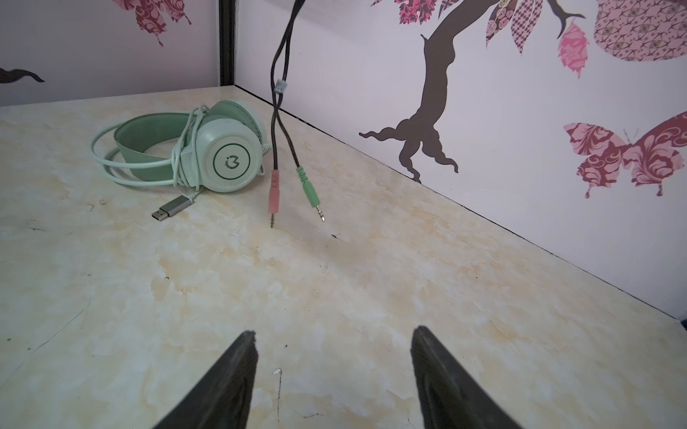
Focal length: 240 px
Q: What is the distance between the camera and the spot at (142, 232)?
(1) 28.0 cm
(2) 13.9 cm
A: (1) 28.0 cm
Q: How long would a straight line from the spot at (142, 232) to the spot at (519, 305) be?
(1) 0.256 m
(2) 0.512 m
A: (2) 0.512 m
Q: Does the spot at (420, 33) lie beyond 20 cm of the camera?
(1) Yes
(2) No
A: (1) Yes
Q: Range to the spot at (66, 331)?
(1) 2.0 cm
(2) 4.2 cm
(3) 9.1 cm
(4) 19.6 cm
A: (4) 19.6 cm
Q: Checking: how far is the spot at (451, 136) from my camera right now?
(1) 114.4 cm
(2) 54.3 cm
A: (2) 54.3 cm
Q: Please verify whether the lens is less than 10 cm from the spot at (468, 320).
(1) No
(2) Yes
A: (1) No
